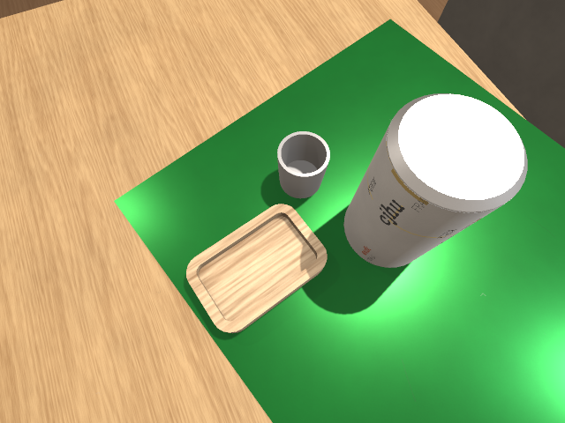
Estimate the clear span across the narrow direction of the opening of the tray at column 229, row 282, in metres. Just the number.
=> 0.047
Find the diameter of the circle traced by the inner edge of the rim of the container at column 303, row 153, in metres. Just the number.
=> 0.034
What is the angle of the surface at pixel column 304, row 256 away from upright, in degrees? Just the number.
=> 90
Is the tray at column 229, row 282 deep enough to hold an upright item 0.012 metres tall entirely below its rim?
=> nope
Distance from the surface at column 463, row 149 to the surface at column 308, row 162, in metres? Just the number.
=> 0.144
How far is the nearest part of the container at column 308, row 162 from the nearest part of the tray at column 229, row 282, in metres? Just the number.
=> 0.014
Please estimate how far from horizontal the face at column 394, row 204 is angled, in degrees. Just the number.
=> 90
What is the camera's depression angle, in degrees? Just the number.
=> 68
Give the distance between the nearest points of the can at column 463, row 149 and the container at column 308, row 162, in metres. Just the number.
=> 0.027
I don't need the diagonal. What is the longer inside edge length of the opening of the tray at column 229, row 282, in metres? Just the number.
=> 0.080
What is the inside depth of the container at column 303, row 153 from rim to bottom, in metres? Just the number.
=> 0.036
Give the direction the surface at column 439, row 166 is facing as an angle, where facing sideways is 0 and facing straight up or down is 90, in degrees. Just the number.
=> 90
